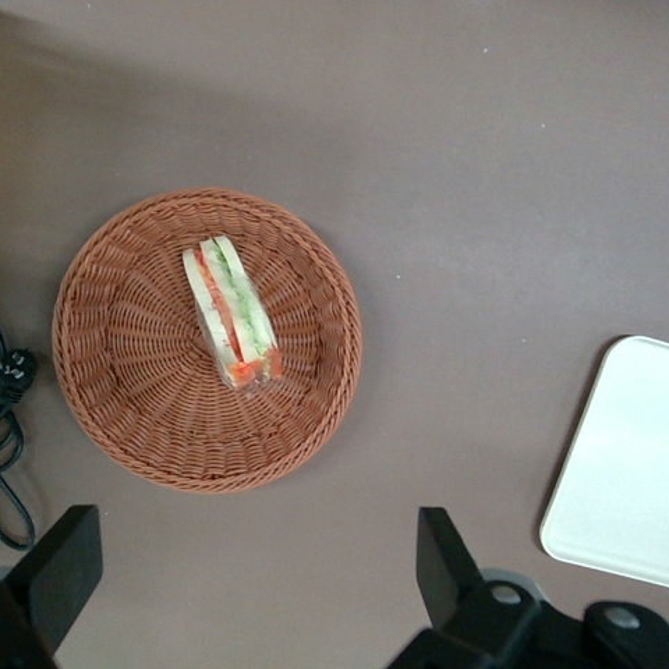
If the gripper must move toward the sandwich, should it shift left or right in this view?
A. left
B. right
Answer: A
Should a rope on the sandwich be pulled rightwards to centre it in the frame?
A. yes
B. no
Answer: A
